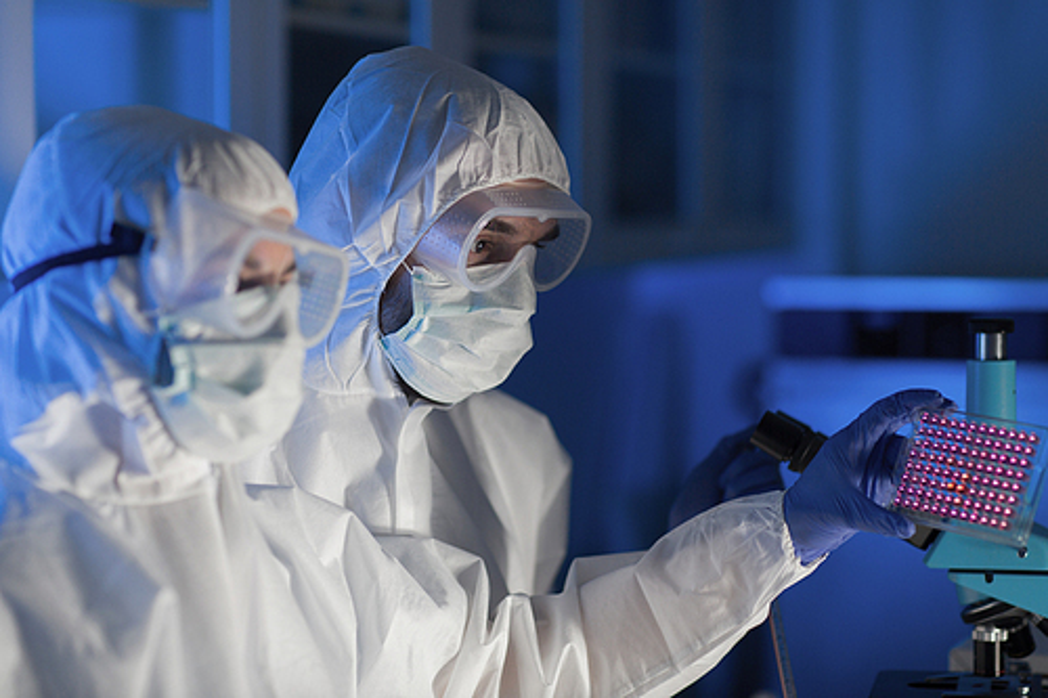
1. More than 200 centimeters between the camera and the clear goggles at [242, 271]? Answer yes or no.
no
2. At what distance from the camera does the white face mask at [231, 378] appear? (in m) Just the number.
0.989
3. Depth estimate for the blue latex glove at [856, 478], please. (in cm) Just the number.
120.2
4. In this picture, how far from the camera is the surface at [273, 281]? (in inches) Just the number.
40.0
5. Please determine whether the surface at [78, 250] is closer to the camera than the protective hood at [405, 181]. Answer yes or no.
yes
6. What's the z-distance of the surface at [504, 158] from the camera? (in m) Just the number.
1.289
